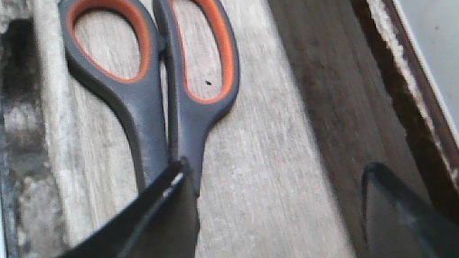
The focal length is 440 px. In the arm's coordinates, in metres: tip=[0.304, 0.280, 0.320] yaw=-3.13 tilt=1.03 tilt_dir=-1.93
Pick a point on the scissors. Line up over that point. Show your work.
Scissors: pixel (135, 98)
Going straight down, the gripper lands at: (185, 251)
Offset right in the picture ≈ -0.030 m
Offset up in the picture ≈ 0.054 m
Picture right, in the arm's axes = (cos(yaw), sin(yaw)) = (cos(-3.13), sin(-3.13)) = (-1.000, -0.012)
Picture up, in the arm's axes = (-sin(yaw), cos(yaw)) = (0.012, -1.000)
Move = offset right × picture right + offset up × picture up = -0.030 × (-1.000, -0.012) + 0.054 × (0.012, -1.000) = (0.031, -0.054) m
Target = tip + move = (0.304, 0.280) + (0.031, -0.054) = (0.335, 0.226) m
Length of the move = √(0.031² + (-0.054)²) = 0.062 m
Already lined up (within 0.02 m)? 0.062 ≥ 0.02, so no
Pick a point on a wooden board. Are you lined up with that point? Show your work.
Wooden board: pixel (312, 116)
Going straight down, the gripper lands at: (185, 251)
Offset right in the picture ≈ 0.059 m
Offset up in the picture ≈ 0.068 m
Picture right, in the arm's axes = (cos(yaw), sin(yaw)) = (cos(-3.13), sin(-3.13)) = (-1.000, -0.012)
Picture up, in the arm's axes = (-sin(yaw), cos(yaw)) = (0.012, -1.000)
Move = offset right × picture right + offset up × picture up = 0.059 × (-1.000, -0.012) + 0.068 × (0.012, -1.000) = (-0.058, -0.069) m
Target = tip + move = (0.304, 0.280) + (-0.058, -0.069) = (0.246, 0.211) m
Length of the move = √((-0.058)² + (-0.069)²) = 0.090 m
Lined up (within 0.02 m)? 0.090 ≥ 0.02, so no
